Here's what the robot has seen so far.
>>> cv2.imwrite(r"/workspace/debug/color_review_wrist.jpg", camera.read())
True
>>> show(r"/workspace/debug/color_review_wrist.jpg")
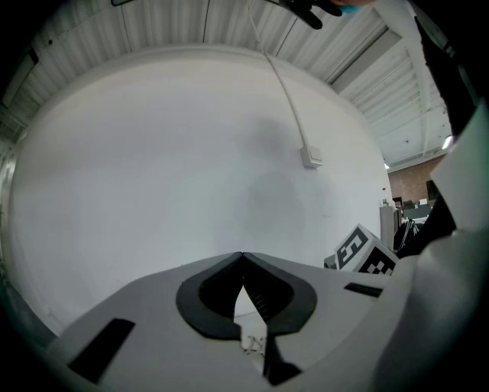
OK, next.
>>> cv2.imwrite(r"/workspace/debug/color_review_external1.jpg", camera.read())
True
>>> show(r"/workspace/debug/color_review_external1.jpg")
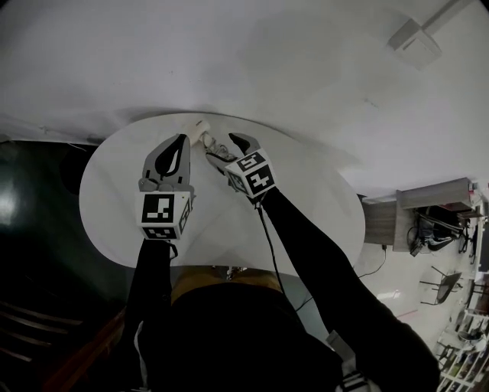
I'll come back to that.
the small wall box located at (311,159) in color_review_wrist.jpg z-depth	415 millimeters
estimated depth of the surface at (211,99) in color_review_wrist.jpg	397 millimeters
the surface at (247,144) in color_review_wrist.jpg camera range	396 millimeters
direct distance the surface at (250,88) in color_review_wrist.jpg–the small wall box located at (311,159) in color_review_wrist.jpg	470 millimeters
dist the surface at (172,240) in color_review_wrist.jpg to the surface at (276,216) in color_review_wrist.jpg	330 millimeters
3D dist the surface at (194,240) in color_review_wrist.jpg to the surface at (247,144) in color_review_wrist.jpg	362 millimeters
